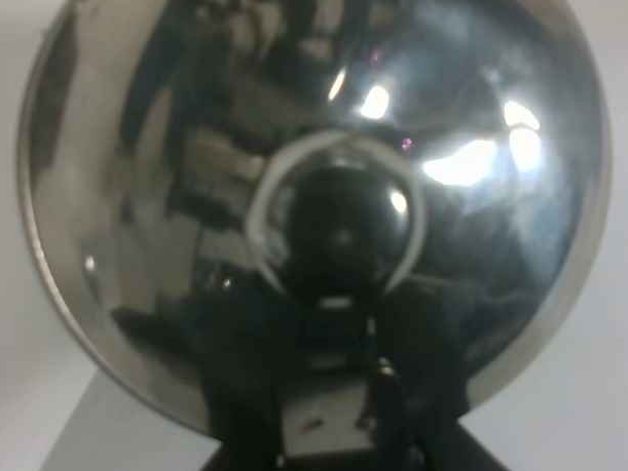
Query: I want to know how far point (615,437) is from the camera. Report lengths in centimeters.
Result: Estimated at 26.7 centimeters.
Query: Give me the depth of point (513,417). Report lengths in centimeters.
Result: It's about 27.5 centimeters away.
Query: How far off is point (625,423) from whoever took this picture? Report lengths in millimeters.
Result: Roughly 266 millimeters from the viewpoint.
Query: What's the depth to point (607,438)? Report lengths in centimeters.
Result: 26.7 centimeters, roughly.
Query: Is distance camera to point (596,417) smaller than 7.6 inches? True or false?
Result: False.
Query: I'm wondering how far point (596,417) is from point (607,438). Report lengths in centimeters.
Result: roughly 1.0 centimeters
